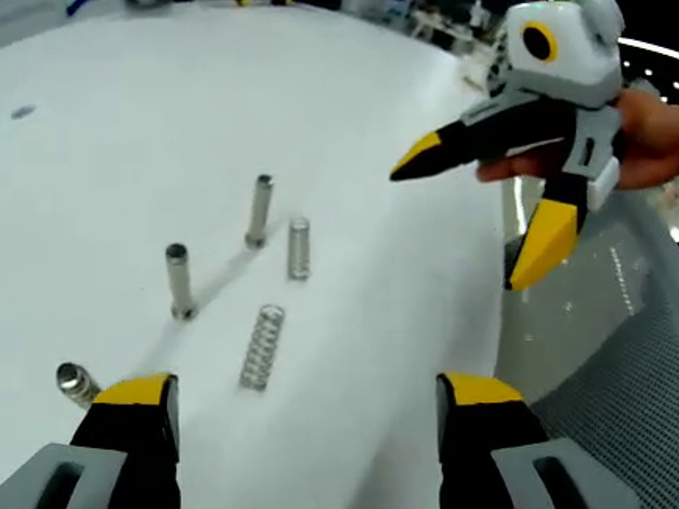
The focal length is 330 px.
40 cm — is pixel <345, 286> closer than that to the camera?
yes
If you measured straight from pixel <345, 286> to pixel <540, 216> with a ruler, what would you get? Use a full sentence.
distance from pixel <345, 286> to pixel <540, 216> is roughly 14.4 cm
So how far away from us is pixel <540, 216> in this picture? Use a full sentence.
The depth of pixel <540, 216> is 13.5 cm.
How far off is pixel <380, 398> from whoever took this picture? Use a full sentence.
Along the camera's viewing axis, pixel <380, 398> is 19.0 cm out.
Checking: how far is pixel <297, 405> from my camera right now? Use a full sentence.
Seen from the camera, pixel <297, 405> lies at a depth of 17.4 cm.
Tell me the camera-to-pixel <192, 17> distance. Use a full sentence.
Pixel <192, 17> lies at roughly 71.6 cm from the camera.
